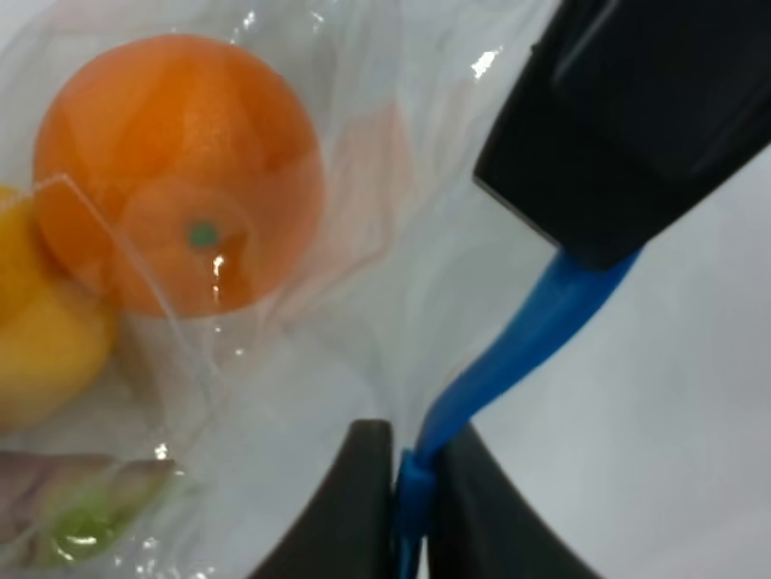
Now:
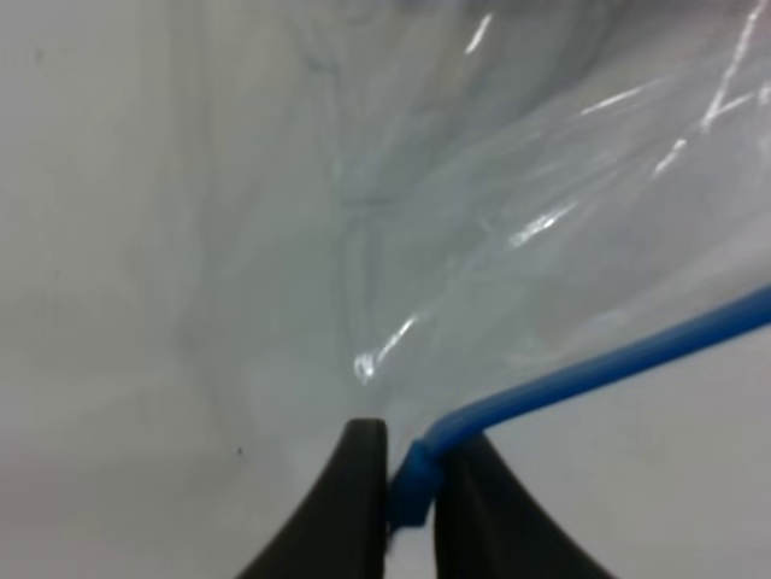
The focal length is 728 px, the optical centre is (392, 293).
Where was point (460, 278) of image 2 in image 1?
out of view
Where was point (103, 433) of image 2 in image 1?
out of view
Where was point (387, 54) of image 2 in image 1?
out of view
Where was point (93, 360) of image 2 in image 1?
out of view
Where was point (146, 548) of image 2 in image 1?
out of view
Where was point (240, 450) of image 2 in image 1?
out of view
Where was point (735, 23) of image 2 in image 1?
out of view
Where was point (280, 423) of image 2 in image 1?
out of view
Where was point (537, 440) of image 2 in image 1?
out of view
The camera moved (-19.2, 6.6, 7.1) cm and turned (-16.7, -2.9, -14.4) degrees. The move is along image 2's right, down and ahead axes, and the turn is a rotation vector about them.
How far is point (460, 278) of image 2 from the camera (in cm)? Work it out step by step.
In image 1: out of view, so can't triangulate
Depth by eye ~ 17.4 cm
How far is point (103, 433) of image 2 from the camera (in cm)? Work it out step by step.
In image 1: out of view, so can't triangulate
Depth by eye ~ 18.5 cm
